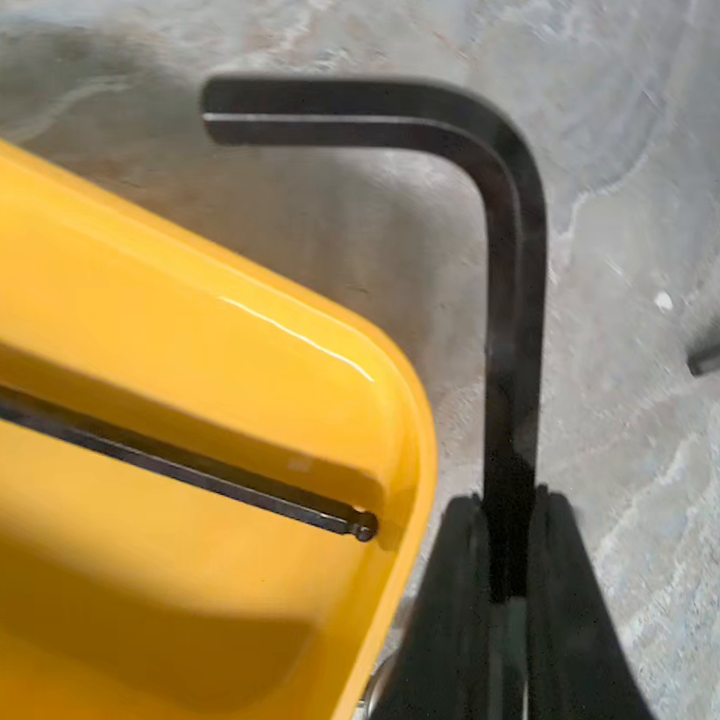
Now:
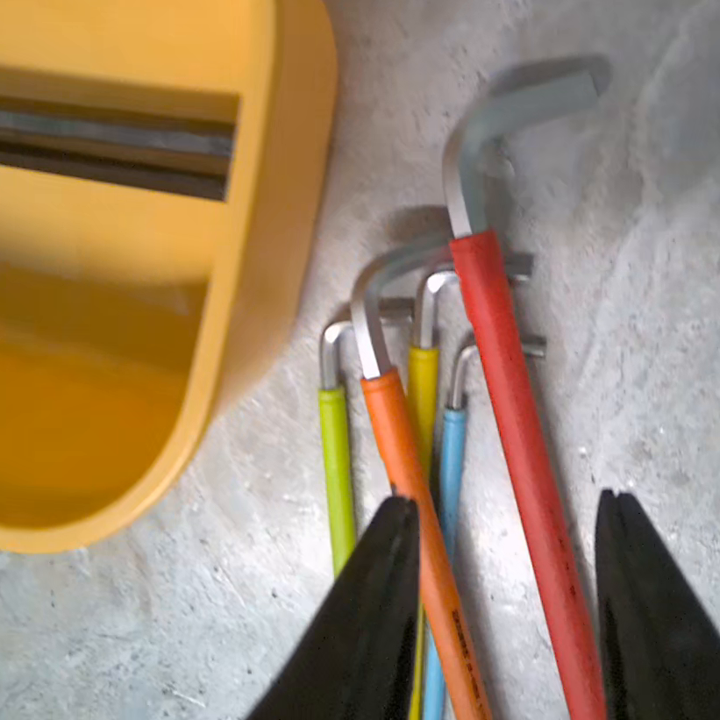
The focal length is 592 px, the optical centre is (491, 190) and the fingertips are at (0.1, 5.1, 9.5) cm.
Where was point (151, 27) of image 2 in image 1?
[252, 388]
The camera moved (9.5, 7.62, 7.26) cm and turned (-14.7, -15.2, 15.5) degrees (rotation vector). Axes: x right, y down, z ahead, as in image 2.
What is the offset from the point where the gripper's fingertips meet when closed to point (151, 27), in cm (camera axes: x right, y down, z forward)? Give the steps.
In image 1: (252, 388)
Lens distortion: small
Without the rotation = (252, 388) rotated by (14.7, 15.2, -15.5) degrees = (462, 254)
Shift in x = 462 - 151 = 311 px
Pixels from centre = 462 - 491 = -29 px
Depth = (focal length * move right - pixels from centre * move ahead) / shift = (592 * 9.5 - (-29) * 7.26) / 311 = (5624 - (-210.54)) / 311 = 5834.54 / 311 = 18.8 cm
Right of the camera ~ -10.9 cm
Down from the camera ~ -4.8 cm
From the fingertips = (right, down, depth) - fingertips = (-10.9, -4.8, 18.8) - (0.1, 5.1, 9.5) = (-11.0, -9.9, 9.3) cm
Would closing now pinch that exact spot? no
